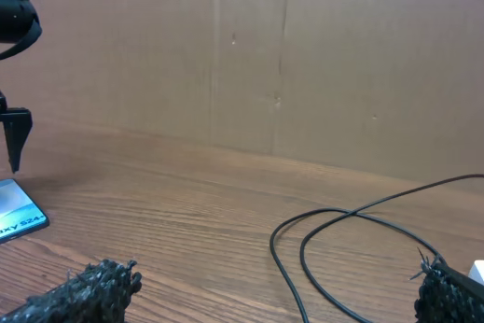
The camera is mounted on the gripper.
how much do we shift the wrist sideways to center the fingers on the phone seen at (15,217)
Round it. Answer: My estimate is 13 in left.
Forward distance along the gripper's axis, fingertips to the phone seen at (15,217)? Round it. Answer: Something like 10 in.
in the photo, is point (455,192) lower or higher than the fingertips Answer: Point (455,192) is higher in the photo.
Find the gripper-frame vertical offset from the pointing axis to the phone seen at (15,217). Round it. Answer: It's 6 in down in the gripper's frame.
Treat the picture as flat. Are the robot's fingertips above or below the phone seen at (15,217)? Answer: In the picture, the robot's fingertips are below the phone seen at (15,217).
